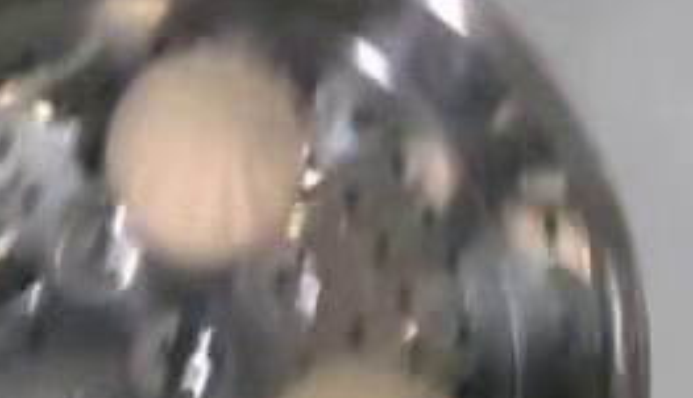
Can you tell how far pixel 404,135 is from the camera? [centimetres]
36.8
What's the z-distance of pixel 209,307 from the camera? [centimetres]
32.9
How far away from the viewer does pixel 291,262 sit? [centimetres]
34.2
Need the farther of pixel 370,156 and pixel 530,72 from the camera.
pixel 370,156
Depth to pixel 459,264, please. [centimetres]
36.2
From pixel 422,180, how far is pixel 209,307? [centimetres]
10.3
In this picture, how far from the camera is pixel 422,180? [centimetres]
36.8
